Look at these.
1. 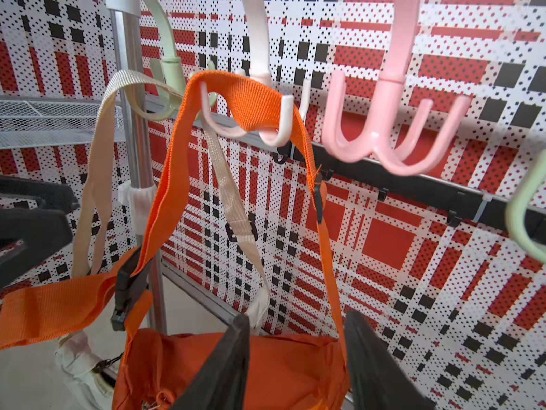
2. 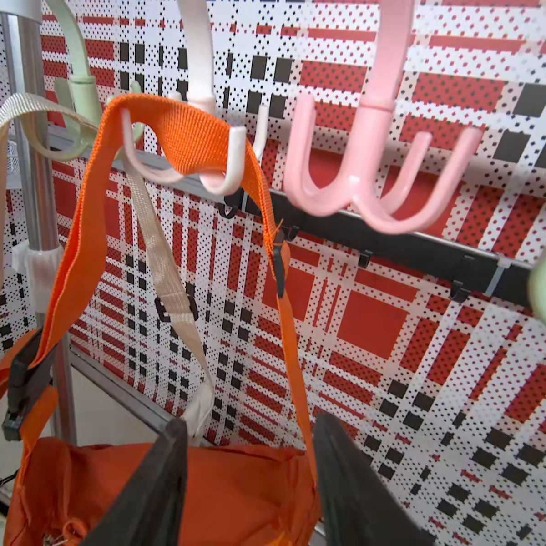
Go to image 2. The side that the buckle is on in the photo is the left.
